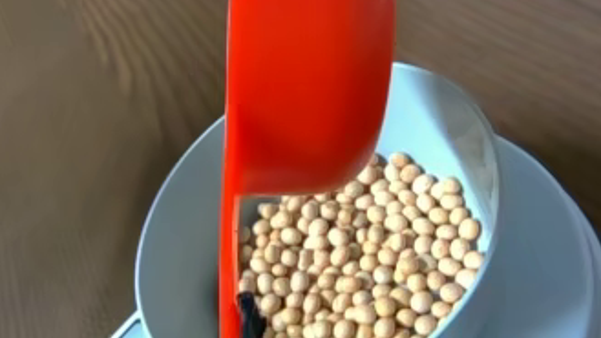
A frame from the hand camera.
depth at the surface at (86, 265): 13.5 inches
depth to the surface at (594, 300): 7.1 inches
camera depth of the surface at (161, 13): 19.2 inches
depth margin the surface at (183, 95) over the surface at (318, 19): 11.5 inches
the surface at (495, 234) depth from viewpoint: 5.9 inches
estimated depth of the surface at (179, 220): 8.5 inches
